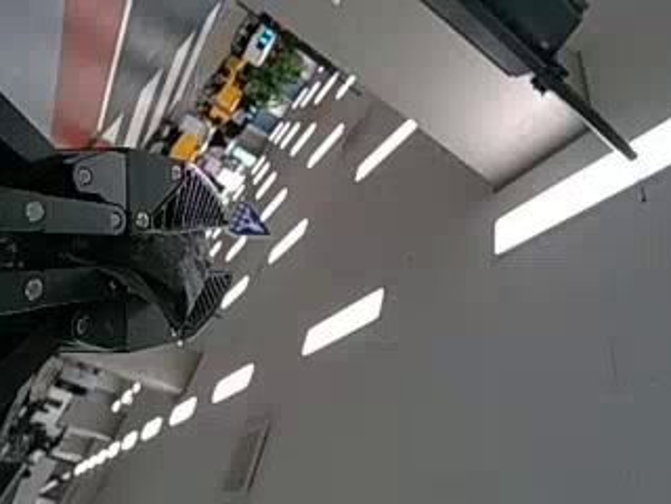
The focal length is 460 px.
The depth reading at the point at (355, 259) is 4.34 m.
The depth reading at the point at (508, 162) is 2.73 m.
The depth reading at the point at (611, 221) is 1.96 m.
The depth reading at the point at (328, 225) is 5.57 m.
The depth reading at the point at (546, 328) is 1.98 m.
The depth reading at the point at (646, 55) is 2.30 m.
